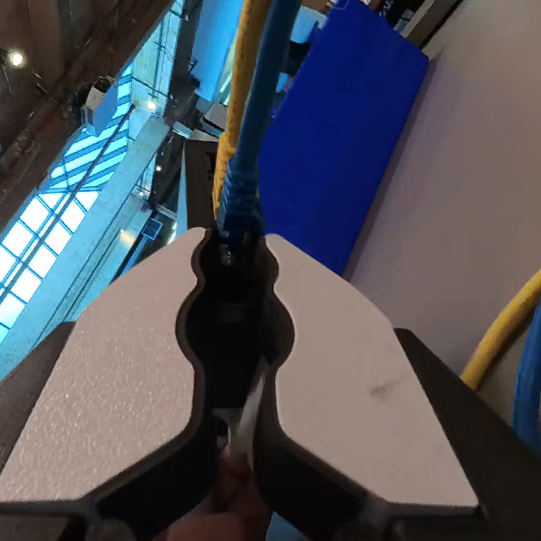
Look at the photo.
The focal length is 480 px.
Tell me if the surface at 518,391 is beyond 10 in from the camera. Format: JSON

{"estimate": false}

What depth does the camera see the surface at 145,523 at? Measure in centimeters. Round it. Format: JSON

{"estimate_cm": 7}

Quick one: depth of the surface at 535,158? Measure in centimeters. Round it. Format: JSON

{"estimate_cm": 21}

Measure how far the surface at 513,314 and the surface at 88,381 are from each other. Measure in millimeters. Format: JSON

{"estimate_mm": 137}

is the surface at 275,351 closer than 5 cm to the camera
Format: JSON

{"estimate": false}

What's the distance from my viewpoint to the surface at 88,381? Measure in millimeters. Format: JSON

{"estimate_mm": 79}

